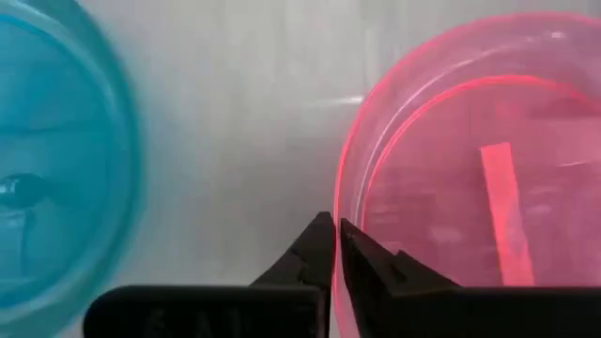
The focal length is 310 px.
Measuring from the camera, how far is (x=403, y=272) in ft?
0.208

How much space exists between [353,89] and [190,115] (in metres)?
0.071

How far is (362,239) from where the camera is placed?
8.1cm

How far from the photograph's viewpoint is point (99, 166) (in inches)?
5.07

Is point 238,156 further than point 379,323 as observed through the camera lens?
Yes

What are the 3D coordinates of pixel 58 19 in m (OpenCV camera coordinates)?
(-0.106, -0.066, 0.131)

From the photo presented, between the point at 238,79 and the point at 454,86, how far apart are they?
9.2 cm

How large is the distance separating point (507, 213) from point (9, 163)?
212 mm

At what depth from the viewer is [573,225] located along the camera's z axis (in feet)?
0.420

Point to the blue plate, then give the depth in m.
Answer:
[56,161], 0.129 m

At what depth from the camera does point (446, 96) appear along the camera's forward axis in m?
0.130

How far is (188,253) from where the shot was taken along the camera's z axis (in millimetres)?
133

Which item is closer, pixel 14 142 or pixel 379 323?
pixel 379 323

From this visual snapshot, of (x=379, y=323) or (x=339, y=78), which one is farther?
(x=339, y=78)

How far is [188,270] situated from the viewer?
134mm

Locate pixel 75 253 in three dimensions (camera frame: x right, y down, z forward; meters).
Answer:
(-0.096, 0.035, 0.128)

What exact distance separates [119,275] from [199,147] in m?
0.064

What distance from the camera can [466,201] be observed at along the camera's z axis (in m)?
0.129
